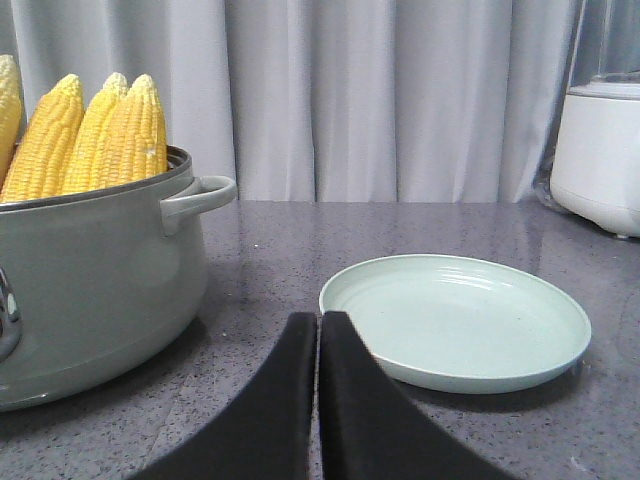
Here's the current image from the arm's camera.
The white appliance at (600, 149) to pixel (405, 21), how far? Around 31 cm.
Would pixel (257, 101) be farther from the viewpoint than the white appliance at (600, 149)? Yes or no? Yes.
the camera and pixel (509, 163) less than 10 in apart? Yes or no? No.
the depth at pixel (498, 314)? Roughly 41 cm from the viewpoint.
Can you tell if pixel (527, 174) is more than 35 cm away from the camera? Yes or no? Yes.
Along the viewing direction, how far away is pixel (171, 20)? 71 cm.
